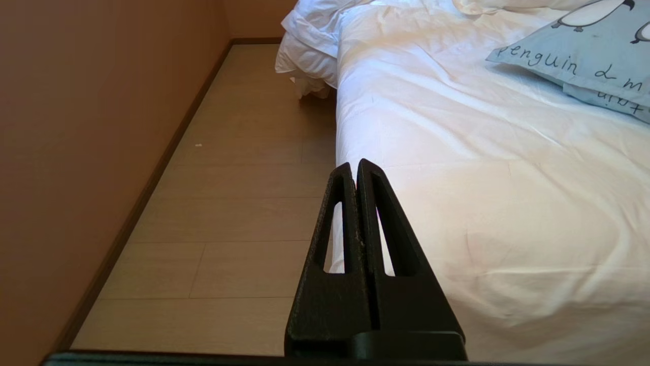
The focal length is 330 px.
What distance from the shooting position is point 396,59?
2.232 ft

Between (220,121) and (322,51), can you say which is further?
(220,121)

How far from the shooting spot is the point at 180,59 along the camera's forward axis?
4.985 feet

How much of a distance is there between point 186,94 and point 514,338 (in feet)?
5.342

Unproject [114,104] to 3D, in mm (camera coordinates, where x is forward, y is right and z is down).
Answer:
(1042, -685, -264)

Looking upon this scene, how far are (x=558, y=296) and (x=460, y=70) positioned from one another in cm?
44.7

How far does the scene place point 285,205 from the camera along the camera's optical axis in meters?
1.181

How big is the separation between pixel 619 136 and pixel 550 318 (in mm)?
298

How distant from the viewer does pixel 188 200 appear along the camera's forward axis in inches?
47.72

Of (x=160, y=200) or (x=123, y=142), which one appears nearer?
(x=123, y=142)

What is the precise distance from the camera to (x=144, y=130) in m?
1.219

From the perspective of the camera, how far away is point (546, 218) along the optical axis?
0.367 meters

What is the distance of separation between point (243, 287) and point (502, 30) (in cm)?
97.3

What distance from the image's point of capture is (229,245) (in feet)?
3.476

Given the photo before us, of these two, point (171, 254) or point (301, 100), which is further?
point (301, 100)

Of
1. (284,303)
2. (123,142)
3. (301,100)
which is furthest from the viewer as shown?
(301,100)

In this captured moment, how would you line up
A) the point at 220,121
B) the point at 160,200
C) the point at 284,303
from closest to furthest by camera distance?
the point at 284,303
the point at 160,200
the point at 220,121

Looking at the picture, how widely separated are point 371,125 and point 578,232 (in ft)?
0.994

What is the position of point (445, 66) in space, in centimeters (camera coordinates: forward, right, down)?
(64.6, 23.8, -23.9)

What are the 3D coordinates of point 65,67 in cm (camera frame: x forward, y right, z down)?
(85.1, -68.9, -31.3)

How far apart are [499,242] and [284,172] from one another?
102.9cm

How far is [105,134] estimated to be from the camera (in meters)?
1.001

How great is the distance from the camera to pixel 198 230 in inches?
43.43
